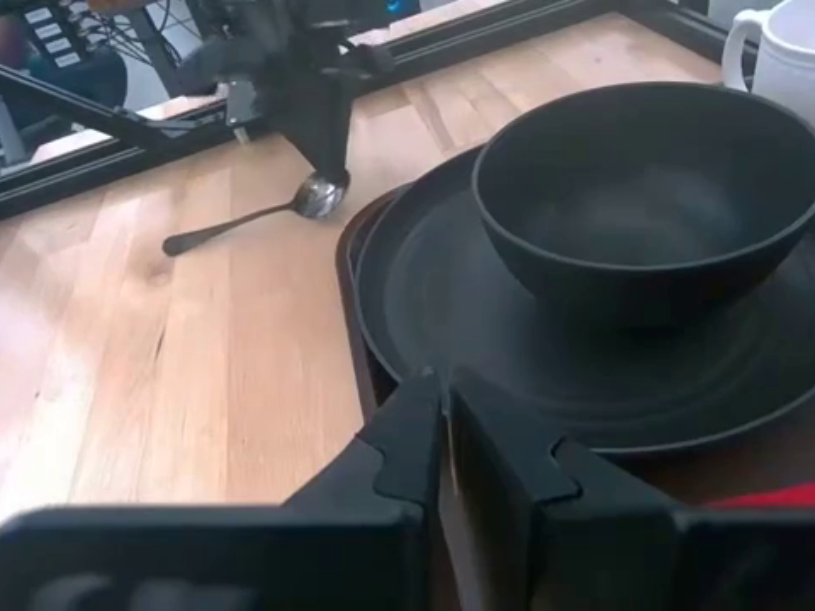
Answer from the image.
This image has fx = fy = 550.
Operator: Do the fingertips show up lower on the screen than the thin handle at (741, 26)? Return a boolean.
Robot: True.
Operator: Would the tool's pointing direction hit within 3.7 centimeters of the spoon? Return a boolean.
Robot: false
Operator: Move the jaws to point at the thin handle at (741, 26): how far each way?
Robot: Just 20 centimeters right and 10 centimeters up.
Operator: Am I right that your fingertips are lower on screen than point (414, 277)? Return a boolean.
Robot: True.
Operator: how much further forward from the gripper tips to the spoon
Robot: 35 centimeters or so.
